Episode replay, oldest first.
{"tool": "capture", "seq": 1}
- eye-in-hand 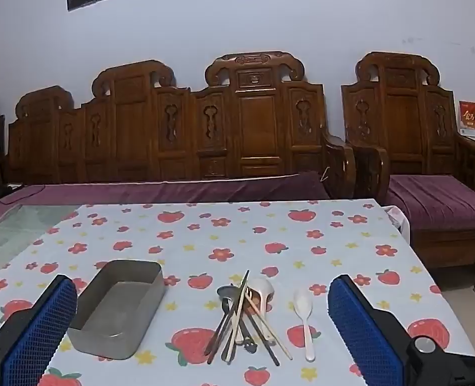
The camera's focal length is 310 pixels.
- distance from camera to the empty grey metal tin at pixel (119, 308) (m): 0.51
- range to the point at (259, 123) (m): 1.56
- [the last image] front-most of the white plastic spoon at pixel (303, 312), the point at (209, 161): white plastic spoon at pixel (303, 312)
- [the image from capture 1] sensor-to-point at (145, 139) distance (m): 1.64
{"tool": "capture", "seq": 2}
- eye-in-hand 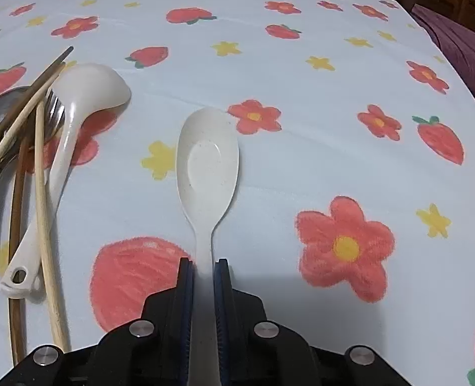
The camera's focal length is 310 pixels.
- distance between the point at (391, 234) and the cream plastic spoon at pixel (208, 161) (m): 0.11
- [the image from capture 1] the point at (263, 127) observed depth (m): 1.56
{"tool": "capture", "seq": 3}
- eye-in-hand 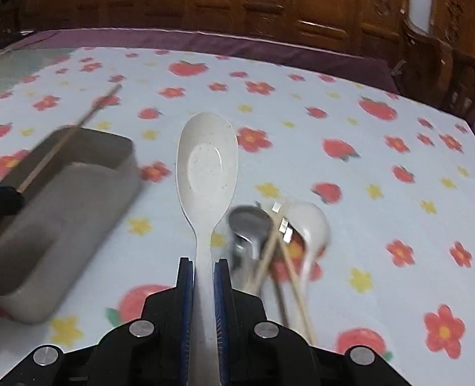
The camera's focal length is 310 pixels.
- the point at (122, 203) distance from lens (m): 0.29
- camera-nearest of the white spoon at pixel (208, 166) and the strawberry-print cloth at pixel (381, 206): white spoon
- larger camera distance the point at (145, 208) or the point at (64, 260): point at (145, 208)
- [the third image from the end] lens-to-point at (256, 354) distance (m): 0.41
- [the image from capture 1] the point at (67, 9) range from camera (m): 1.51
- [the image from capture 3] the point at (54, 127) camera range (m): 0.42
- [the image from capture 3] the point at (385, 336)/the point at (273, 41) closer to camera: point at (385, 336)
